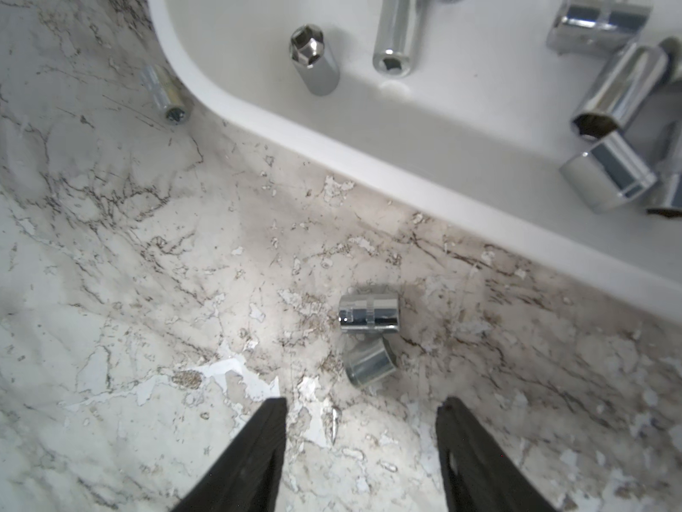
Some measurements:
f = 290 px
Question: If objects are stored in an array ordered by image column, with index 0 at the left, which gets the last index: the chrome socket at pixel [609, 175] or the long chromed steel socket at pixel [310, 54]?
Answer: the chrome socket

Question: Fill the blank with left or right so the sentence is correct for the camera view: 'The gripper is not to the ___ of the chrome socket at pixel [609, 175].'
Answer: right

